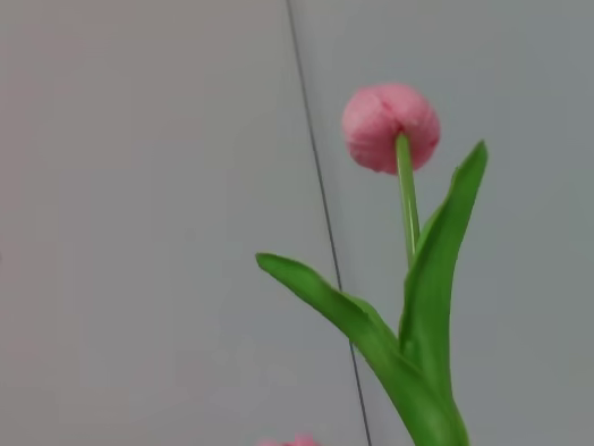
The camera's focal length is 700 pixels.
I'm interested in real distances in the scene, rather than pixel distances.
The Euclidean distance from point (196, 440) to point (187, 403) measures 3.8cm.
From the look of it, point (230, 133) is 69.7cm from the camera.
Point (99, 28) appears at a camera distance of 64.2cm.
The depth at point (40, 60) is 62.0cm.
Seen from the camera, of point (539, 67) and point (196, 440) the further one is point (196, 440).
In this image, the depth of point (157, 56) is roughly 66.5cm.
